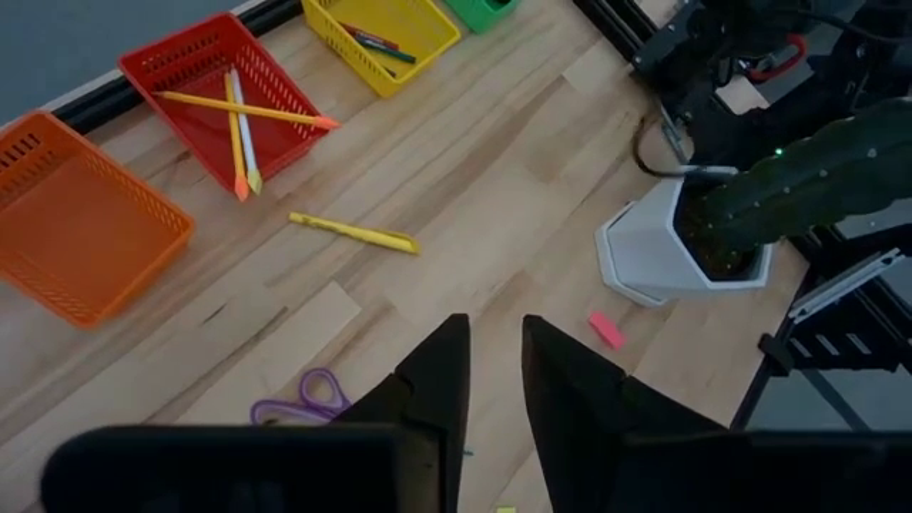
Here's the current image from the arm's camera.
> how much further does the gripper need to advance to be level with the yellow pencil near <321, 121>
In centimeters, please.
34.9 centimeters
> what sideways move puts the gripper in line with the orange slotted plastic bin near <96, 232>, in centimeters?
Left by 33.0 centimeters
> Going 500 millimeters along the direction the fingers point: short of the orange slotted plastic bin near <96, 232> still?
No
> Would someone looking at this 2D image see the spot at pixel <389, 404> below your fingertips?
Yes
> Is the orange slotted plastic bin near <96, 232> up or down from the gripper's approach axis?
Down
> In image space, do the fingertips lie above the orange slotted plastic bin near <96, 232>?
No
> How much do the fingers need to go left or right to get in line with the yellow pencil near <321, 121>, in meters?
Left by 0.139 meters
